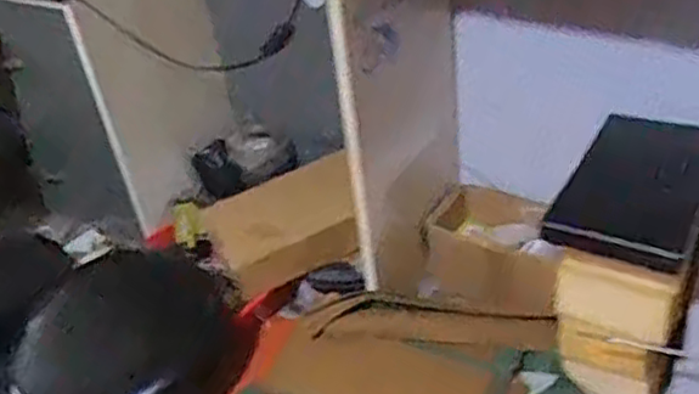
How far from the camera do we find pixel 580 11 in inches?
37.86

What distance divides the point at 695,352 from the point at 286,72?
31.95 inches

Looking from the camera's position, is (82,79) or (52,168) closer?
(82,79)

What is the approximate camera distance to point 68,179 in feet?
4.967

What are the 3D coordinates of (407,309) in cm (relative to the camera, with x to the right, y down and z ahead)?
(8.8, 16.8, 114.6)

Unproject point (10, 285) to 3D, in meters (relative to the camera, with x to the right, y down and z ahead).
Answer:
(-0.604, 0.159, 1.409)

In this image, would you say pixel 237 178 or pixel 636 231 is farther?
pixel 237 178

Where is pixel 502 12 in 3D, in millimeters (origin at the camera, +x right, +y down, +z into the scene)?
(215, -257, 1090)

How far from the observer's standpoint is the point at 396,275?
1258 mm

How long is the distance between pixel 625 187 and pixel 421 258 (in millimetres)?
336

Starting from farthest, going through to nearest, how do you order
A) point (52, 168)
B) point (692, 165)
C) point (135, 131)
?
point (52, 168) > point (135, 131) > point (692, 165)

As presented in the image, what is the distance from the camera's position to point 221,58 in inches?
58.00

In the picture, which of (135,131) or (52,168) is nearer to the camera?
(135,131)

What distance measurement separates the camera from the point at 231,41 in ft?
4.789

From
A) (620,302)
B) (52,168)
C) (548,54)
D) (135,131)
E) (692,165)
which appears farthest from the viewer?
(52,168)

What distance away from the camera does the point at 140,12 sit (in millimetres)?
1278

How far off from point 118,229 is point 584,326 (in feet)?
2.986

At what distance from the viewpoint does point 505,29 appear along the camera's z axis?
1.155m

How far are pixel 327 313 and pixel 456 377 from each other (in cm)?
21.6

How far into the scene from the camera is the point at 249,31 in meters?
1.434

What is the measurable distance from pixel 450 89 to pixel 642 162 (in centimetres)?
33.9

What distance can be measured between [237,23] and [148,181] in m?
0.328

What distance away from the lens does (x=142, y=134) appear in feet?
4.414
